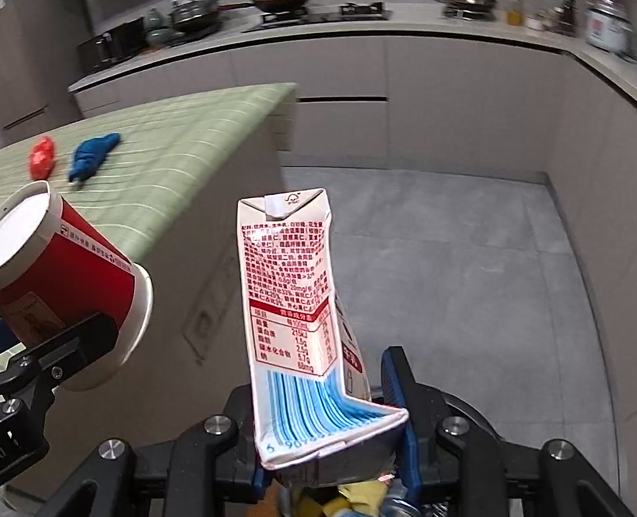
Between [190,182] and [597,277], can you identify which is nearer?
[190,182]

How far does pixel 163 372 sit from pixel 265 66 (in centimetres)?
155.9

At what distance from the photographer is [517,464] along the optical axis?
61 millimetres

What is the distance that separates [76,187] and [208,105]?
0.246m

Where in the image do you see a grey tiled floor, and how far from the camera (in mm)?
(447,259), 1343 mm

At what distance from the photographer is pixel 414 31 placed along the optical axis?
1.271m

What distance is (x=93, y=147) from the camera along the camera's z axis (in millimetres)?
423

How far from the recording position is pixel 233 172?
465 millimetres

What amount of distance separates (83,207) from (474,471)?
455 mm

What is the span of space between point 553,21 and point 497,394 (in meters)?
1.705

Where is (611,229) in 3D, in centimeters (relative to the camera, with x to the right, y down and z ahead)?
(97.7, -10.4, 90.6)

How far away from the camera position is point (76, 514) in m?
0.044

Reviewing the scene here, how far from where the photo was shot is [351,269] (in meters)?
1.374

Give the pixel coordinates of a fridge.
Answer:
(18, 56)

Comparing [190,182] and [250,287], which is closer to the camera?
[250,287]

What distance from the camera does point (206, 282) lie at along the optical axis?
1.517ft

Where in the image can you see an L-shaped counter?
[447,23]

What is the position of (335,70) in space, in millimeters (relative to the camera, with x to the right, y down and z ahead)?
(71, -857, 1478)

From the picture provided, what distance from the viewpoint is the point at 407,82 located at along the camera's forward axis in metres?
1.436

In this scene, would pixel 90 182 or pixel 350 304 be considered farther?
pixel 350 304
